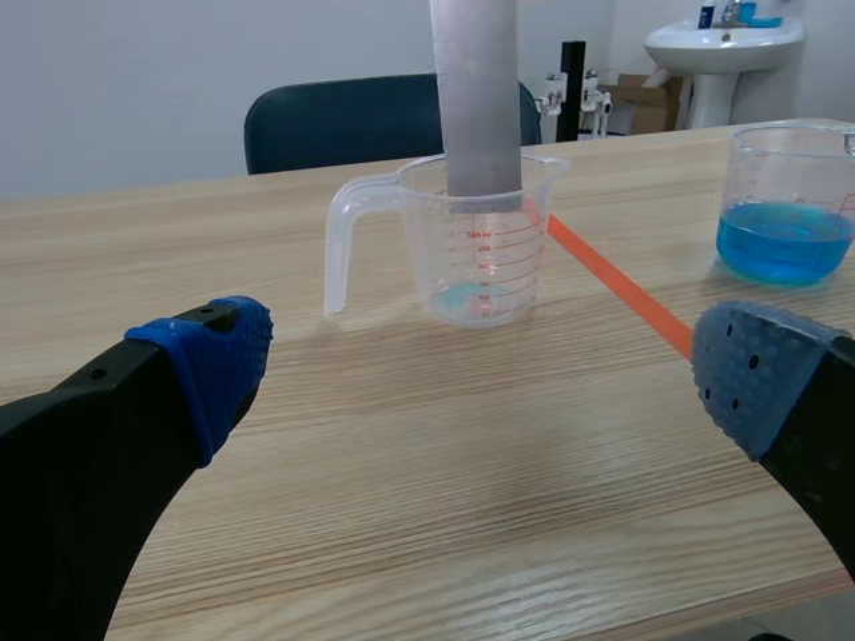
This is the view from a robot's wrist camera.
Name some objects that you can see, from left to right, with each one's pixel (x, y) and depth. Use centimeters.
1. dark green chair: [372, 119], 74.0 cm
2. gray metal strip: [474, 40], 24.5 cm
3. clear plastic measuring cup: [478, 261], 29.7 cm
4. orange tape strip: [652, 311], 33.4 cm
5. cardboard box: [655, 110], 176.1 cm
6. white pedestal sink: [716, 59], 157.5 cm
7. clear plastic measuring cup: [788, 212], 32.7 cm

